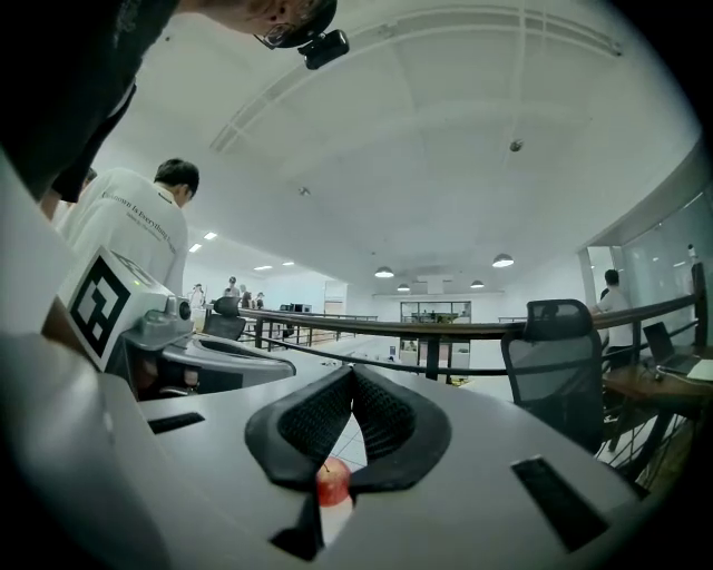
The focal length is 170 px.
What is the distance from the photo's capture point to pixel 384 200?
11.255 feet

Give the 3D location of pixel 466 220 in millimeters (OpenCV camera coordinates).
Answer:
(2755, -1508, 3656)

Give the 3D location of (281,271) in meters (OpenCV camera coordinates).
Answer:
(-2.697, -0.352, 5.718)

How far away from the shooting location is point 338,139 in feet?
7.047

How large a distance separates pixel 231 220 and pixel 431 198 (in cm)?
407.9

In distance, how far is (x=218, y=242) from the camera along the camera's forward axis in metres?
4.819

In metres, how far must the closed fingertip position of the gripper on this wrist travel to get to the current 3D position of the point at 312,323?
1.040

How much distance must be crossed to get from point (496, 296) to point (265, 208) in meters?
7.454

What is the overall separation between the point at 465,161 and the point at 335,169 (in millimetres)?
2298

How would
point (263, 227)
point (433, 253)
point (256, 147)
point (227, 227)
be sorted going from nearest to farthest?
point (256, 147) < point (227, 227) < point (263, 227) < point (433, 253)

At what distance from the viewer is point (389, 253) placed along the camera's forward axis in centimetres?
557.7

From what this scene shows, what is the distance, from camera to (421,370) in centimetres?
76.9

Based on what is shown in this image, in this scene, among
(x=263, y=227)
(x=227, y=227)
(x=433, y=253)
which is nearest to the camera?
(x=227, y=227)

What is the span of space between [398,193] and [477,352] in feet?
21.167

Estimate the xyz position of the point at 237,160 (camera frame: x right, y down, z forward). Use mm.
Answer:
(-2030, -2057, 2151)

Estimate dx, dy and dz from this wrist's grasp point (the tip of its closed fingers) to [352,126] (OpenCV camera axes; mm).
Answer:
(-50, -2299, 1822)

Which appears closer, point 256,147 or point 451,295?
point 256,147

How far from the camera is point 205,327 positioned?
1125 mm

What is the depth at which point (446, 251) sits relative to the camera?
5001 mm

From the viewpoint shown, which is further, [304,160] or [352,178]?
[352,178]

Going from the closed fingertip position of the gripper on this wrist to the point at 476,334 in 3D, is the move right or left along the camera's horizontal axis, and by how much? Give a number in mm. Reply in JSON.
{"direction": "right", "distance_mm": 572}

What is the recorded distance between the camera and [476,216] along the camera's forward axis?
3427mm

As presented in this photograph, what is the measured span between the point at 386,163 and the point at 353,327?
2.858 m

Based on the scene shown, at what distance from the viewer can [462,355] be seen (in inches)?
246.07

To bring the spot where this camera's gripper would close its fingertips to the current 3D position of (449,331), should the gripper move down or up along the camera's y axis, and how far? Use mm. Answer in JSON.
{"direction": "down", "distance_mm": 189}

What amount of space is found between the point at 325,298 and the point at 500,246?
19.245 ft

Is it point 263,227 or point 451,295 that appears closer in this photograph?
point 263,227
